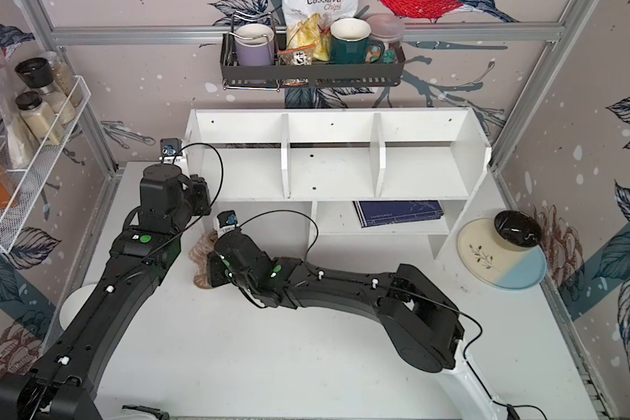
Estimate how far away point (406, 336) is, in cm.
52.3
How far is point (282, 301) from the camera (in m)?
0.69
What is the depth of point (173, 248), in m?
0.60
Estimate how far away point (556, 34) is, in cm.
95.0
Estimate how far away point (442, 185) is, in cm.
84.5
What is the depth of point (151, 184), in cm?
58.2
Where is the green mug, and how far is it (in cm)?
(350, 42), 80.9 cm
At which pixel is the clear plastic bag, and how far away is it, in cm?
(18, 153), 71.4 cm
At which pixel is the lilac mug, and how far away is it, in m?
(254, 42), 0.816 m
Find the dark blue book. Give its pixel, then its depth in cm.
(370, 211), 92.5 cm
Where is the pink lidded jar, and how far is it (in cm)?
(388, 30), 85.7 cm
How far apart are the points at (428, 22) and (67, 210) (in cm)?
101.8
